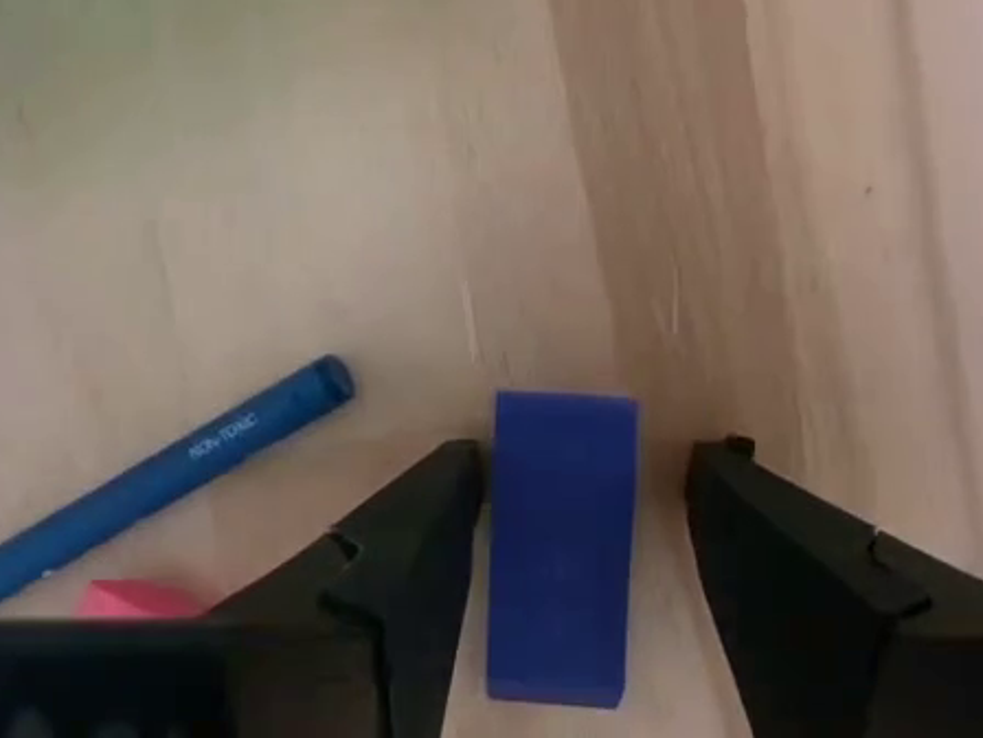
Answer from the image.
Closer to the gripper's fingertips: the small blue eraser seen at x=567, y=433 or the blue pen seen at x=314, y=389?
small blue eraser
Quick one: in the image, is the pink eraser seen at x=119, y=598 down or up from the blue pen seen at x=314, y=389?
down
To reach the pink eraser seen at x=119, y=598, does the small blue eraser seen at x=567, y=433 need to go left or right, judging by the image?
left
